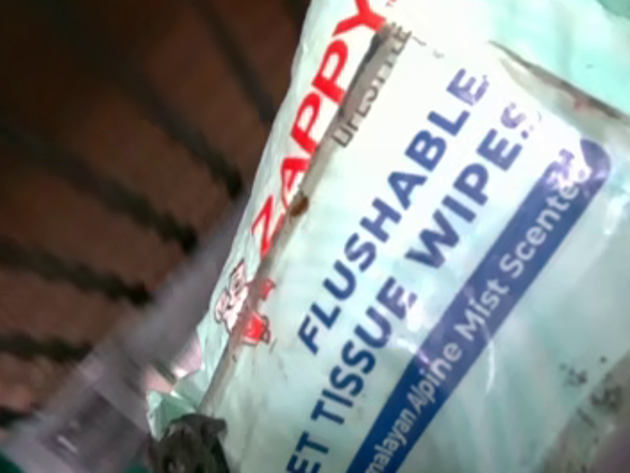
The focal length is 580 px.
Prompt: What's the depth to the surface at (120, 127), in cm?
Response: 22.0 centimetres

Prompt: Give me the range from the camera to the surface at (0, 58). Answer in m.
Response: 0.166 metres

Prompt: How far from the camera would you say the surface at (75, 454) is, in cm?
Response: 27.8 centimetres

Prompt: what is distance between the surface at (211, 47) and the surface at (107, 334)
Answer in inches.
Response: 5.8 inches

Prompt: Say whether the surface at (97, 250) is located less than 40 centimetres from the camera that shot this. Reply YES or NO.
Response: YES

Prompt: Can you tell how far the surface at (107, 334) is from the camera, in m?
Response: 0.289 metres

